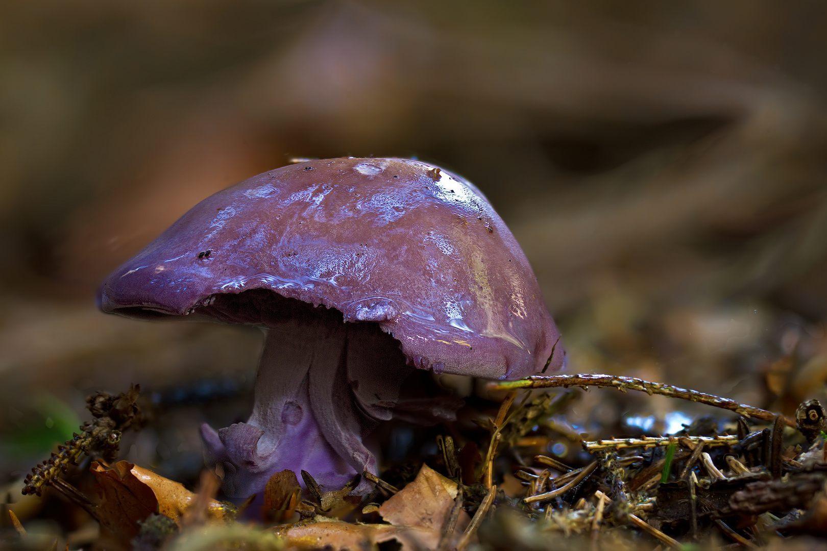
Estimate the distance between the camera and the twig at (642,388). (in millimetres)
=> 106 mm
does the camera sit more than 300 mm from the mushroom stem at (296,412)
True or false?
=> false
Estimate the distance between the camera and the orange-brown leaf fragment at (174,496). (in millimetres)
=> 101 mm
